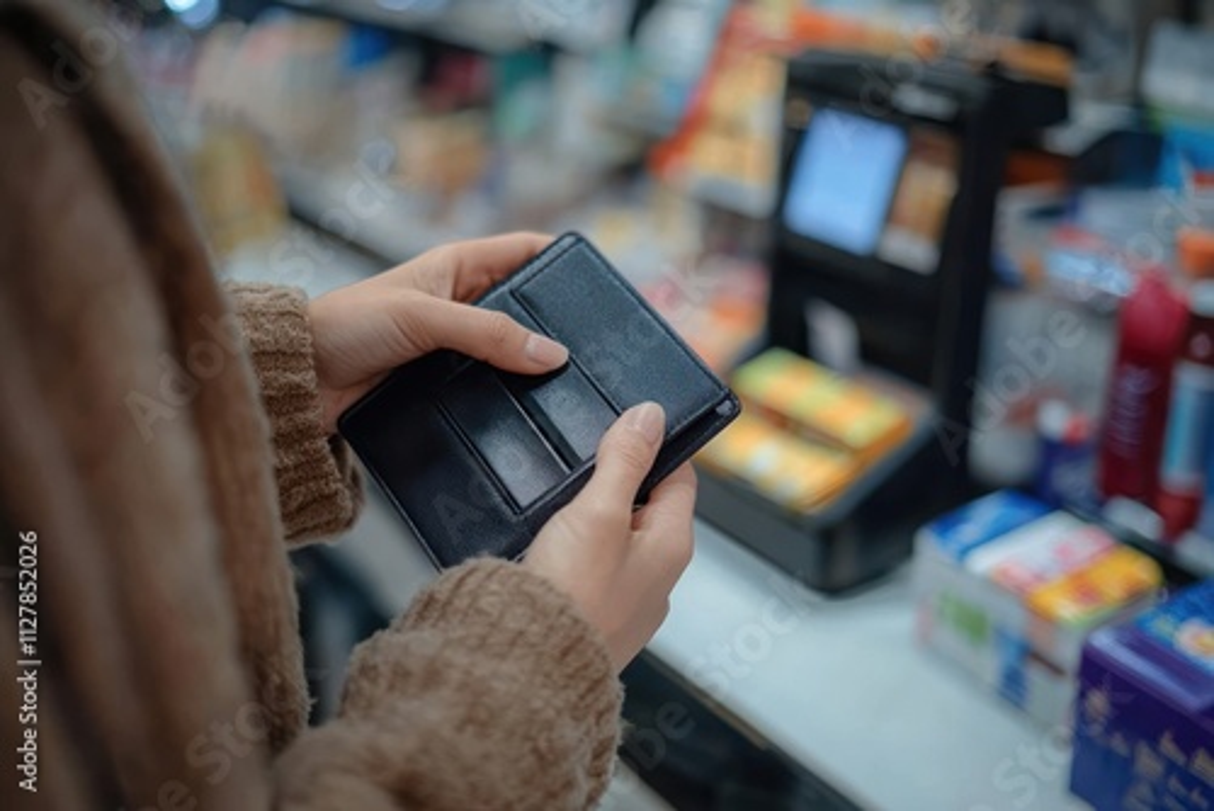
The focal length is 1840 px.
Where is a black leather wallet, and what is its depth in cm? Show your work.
Pixel: (530, 423)
Opposite edges: (389, 491), (671, 331)
Span in the image = sqrt((671 - 389)^2 + (491 - 331)^2) = 324 px
Actual span ≈ 12.3 cm
Depth = focal length * actual span / span in the image = 1840 * 12.3 / 324 = 69.9 cm
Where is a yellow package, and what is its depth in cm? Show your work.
Pixel: (821, 404)
Opposite edges: (739, 370), (904, 435)
Span in the image = sqrt((904 - 739)^2 + (435 - 370)^2) = 177 px
Actual span ≈ 9.0 cm
Depth = focal length * actual span / span in the image = 1840 * 9.0 / 177 = 93.6 cm
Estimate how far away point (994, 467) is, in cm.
92.8
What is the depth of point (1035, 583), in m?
0.799
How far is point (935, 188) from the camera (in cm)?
90.0
